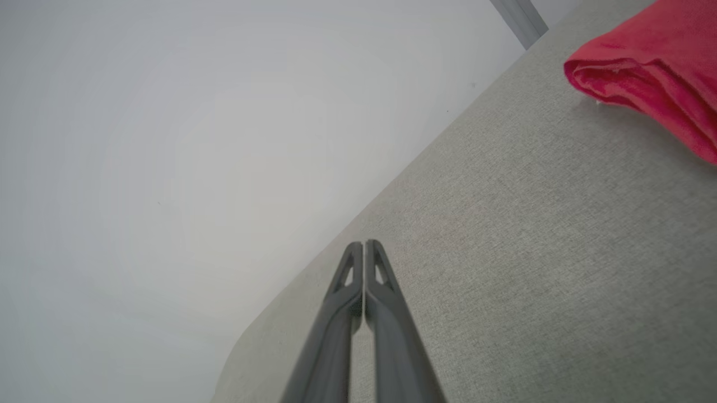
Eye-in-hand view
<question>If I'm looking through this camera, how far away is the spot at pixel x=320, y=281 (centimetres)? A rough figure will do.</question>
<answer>43 cm</answer>
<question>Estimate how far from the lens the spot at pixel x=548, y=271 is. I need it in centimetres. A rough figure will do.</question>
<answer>18 cm</answer>
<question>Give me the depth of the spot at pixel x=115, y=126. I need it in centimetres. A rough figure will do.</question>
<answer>49 cm</answer>
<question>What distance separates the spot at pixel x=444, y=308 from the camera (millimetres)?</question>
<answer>221 mm</answer>
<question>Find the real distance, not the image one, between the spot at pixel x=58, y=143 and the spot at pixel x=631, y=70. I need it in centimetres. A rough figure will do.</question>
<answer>77 cm</answer>
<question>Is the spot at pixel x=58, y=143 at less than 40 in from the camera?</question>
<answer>Yes</answer>
